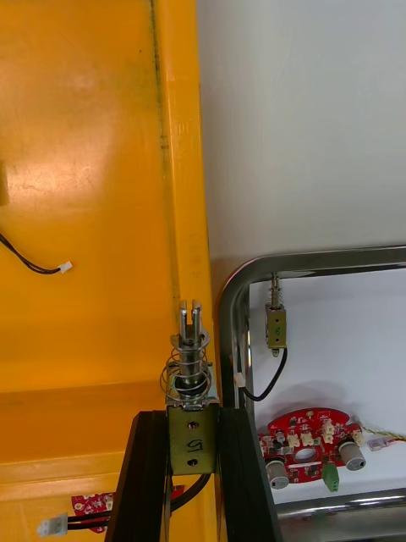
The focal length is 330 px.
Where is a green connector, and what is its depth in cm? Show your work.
Location: (330, 475)
Edge pixels: (330, 462), (330, 490)
Span in the image = 490 - 462 = 28 px
Real span: about 2.2 cm
Depth = focal length * real span / span in the image = 330 * 2.2 / 28 = 25.9 cm
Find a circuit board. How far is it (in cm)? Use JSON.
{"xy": [304, 443], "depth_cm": 26.6}
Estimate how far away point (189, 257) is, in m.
0.17
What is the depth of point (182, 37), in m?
0.15
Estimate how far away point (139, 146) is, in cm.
22.0
